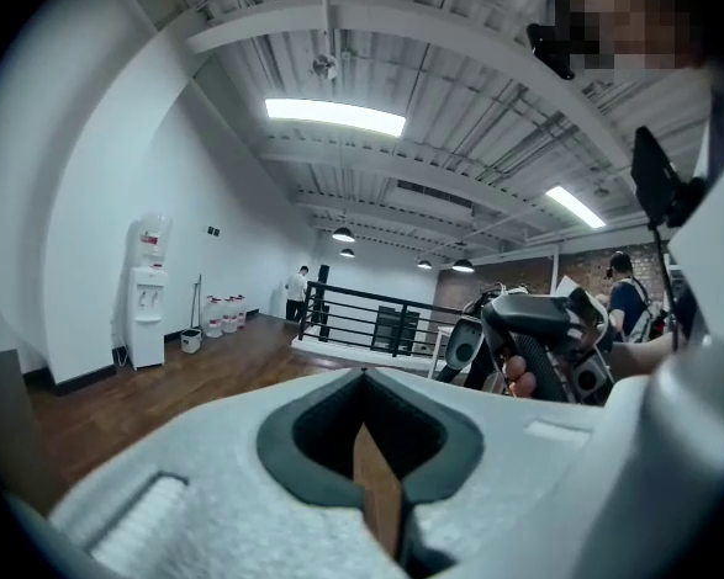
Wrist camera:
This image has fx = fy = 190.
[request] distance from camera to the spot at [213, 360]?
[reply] It's about 1.57 m away.
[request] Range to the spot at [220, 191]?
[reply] About 1.83 m.
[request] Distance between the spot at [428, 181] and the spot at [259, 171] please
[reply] Just about 2.60 m.
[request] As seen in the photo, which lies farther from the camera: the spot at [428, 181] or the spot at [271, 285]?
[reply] The spot at [271, 285], by depth.
